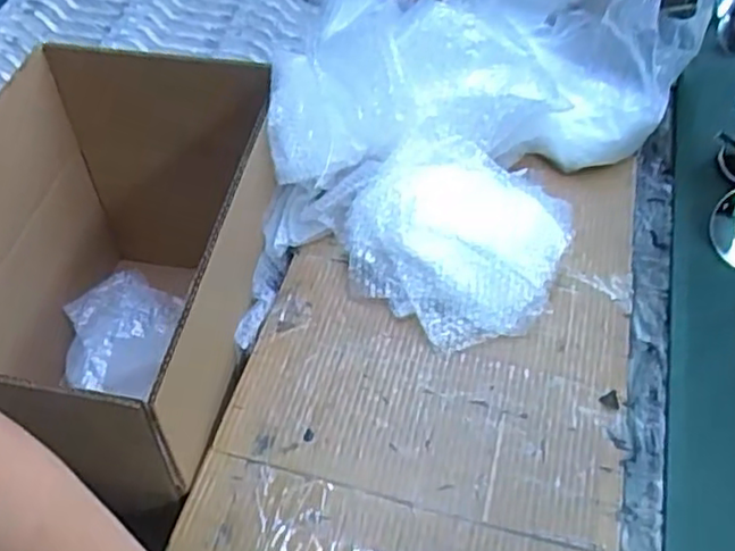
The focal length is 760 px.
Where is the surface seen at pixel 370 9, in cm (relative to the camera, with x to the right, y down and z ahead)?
(0.3, -26.5, 75.6)

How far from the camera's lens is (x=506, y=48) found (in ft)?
2.385

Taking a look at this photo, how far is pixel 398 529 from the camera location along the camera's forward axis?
0.574m

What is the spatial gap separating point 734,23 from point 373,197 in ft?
1.708

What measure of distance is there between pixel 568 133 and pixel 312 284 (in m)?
0.300

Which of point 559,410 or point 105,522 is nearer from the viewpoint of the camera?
point 105,522

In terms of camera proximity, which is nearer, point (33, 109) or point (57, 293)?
point (33, 109)

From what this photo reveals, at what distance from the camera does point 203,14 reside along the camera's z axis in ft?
3.825

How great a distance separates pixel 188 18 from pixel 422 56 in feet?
1.861

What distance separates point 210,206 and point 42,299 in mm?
349

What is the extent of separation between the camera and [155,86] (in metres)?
0.773

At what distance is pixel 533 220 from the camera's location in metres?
0.691

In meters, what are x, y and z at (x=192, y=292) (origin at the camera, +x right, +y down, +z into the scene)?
(-0.131, 0.013, 0.564)

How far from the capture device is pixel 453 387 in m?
0.653

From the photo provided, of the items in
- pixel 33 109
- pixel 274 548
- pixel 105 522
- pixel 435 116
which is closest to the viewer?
pixel 105 522

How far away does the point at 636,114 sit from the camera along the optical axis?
0.761m

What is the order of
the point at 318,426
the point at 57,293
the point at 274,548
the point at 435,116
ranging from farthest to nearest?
the point at 57,293, the point at 435,116, the point at 318,426, the point at 274,548

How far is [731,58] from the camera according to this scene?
910mm

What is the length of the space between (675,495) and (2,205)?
2.833 ft

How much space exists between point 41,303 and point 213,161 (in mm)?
409

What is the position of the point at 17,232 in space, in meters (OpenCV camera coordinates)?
(-0.472, -0.058, 1.012)

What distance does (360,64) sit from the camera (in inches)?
28.87
